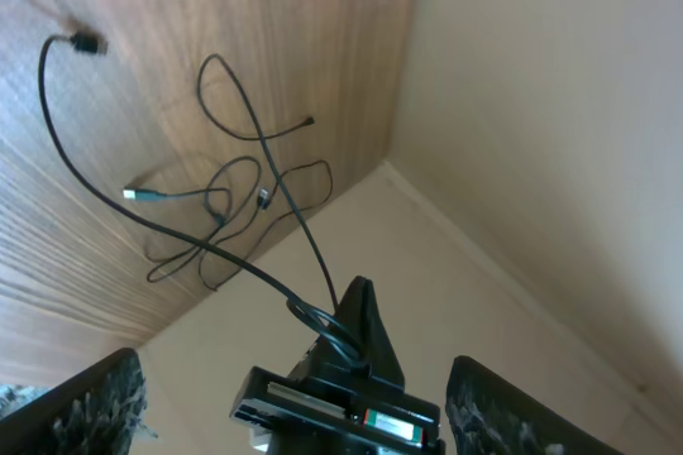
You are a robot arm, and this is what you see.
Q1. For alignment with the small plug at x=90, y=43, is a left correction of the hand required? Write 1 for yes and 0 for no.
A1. 1

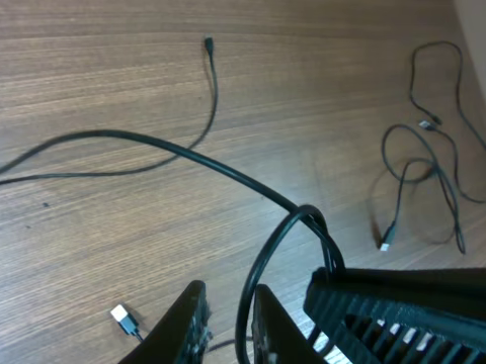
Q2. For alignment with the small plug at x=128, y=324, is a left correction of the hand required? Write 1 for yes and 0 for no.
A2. 1

